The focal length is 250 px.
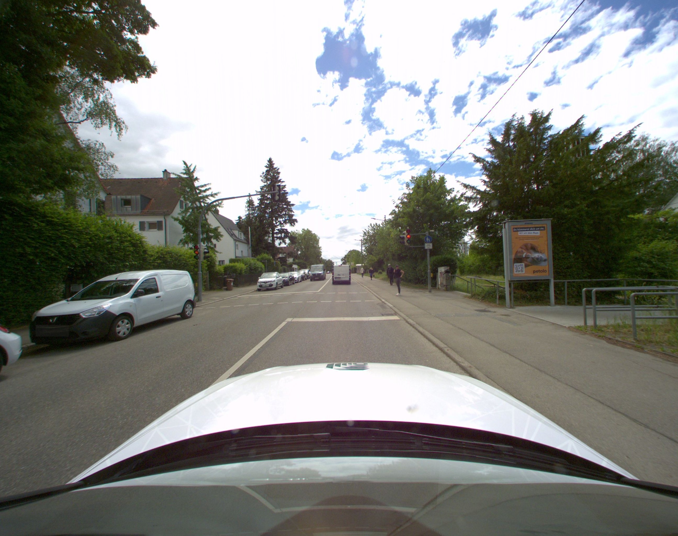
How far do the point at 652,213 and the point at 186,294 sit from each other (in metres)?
35.1

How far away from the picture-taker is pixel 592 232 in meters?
9.01

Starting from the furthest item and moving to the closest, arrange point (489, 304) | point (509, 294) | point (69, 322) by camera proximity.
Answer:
point (489, 304)
point (509, 294)
point (69, 322)

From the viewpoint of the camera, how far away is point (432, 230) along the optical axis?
1673cm

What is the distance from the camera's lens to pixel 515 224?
8570 mm

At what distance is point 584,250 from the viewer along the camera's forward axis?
8933 mm

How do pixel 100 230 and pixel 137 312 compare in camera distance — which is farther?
pixel 100 230

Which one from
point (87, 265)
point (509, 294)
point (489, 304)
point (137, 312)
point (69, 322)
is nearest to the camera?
point (69, 322)

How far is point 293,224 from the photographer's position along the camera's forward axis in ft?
183

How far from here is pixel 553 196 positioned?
9.30m

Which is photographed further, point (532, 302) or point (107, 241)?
point (107, 241)

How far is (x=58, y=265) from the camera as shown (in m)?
8.36

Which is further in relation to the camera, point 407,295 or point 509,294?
point 407,295

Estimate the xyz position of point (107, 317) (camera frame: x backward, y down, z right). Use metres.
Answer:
(-6.07, 1.21, -5.66)

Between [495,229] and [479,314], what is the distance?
474cm

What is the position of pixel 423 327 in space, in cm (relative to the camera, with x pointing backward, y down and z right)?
(-627, 148, 198)

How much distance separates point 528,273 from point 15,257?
15.6m

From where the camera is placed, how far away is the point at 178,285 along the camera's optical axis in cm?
887

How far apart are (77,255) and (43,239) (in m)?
1.06

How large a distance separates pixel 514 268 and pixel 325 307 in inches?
273

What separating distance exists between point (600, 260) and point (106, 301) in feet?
48.9

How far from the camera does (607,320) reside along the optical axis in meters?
5.69

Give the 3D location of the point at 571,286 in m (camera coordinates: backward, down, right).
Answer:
(-8.90, 0.69, 7.99)
